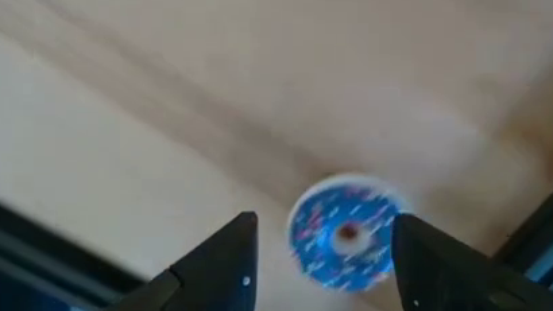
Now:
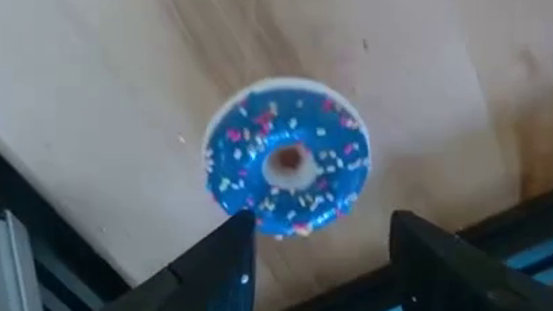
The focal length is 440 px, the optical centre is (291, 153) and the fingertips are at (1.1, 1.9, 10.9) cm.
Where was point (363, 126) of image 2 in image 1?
[386, 189]
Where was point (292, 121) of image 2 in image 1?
[333, 211]
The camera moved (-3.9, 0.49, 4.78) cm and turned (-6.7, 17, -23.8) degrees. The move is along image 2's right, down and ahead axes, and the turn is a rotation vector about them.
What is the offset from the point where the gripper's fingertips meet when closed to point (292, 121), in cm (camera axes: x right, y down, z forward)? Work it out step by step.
Same point in image 1: (333, 211)
Lens distortion: small
With the camera's turn undone = (333, 211) rotated by (6.7, -17, 23.8) degrees = (188, 146)
Parallax in x = 188 − 292 = -104 px
Pixels from centre = 188 − 291 = -103 px
Depth = (focal length × move right − pixels from centre × move ahead) / parallax = (440 × (-3.9) − (-103) × 4.78) / (-104) = (-1716 − (-492.34)) / (-104) = -1223.66 / (-104) = 11.8 cm
Right of the camera = (x − centre x) × depth / focal length = (292 − 291) × 11.8 / 440 = 0.0 cm
Down from the camera = (y − centre y) × depth / focal length = (121 − 153) × 11.8 / 440 = -0.9 cm
From the fingertips = (right, down, depth) − fingertips = (0.0, -0.9, 11.8) − (1.1, 1.9, 10.9) = (-1.1, -2.8, 0.9) cm
Would the fingertips close on that exact spot? no
